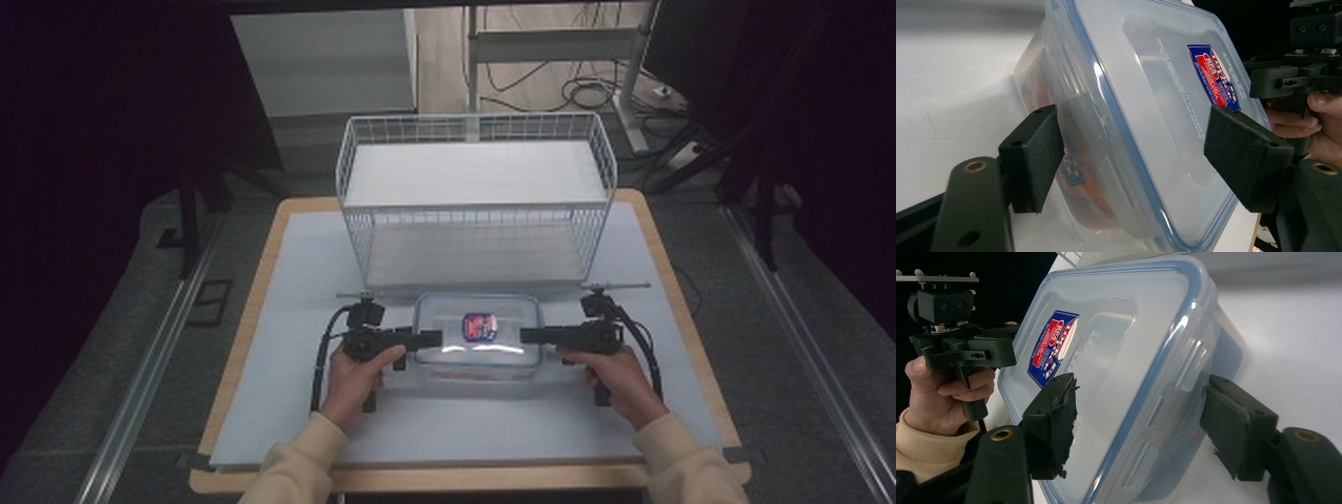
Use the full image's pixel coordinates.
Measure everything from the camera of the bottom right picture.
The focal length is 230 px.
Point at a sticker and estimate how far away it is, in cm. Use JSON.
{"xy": [1053, 346], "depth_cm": 15.4}
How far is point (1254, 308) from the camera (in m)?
0.14
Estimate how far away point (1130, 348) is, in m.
0.10
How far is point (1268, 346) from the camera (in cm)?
12.9
